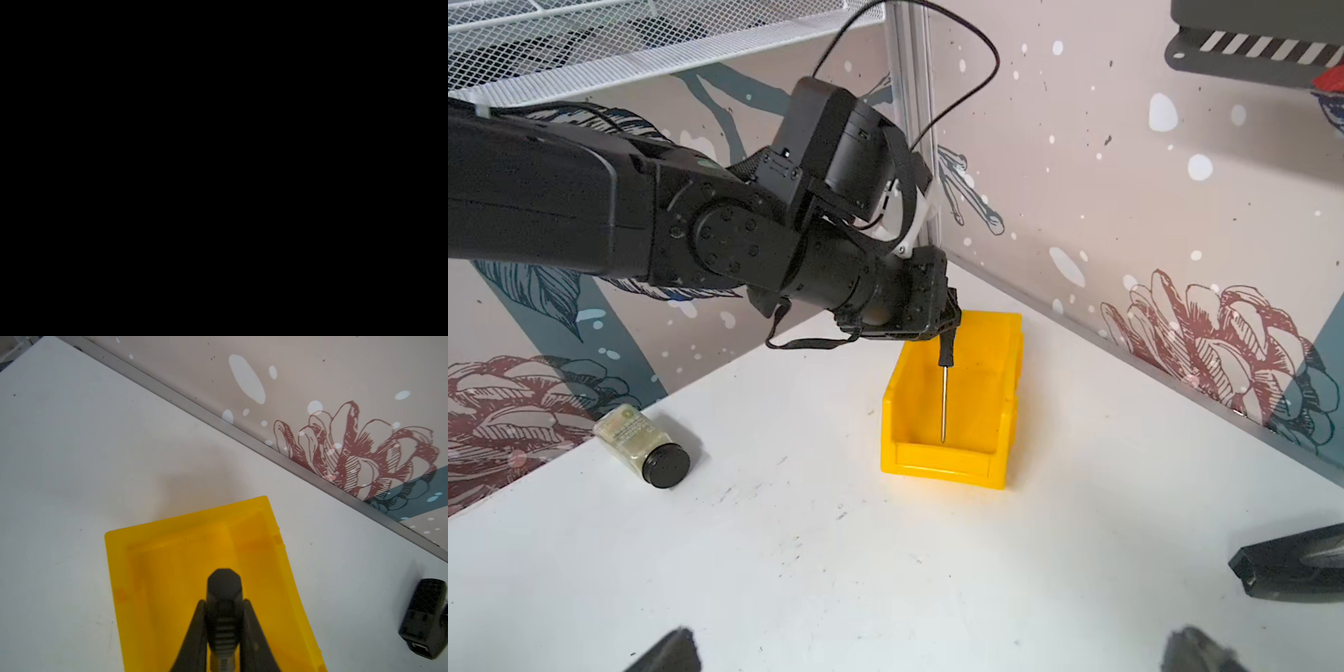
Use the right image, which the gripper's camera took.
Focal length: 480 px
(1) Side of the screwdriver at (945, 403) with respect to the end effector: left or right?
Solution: right
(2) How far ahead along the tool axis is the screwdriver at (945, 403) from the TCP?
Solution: 392 mm
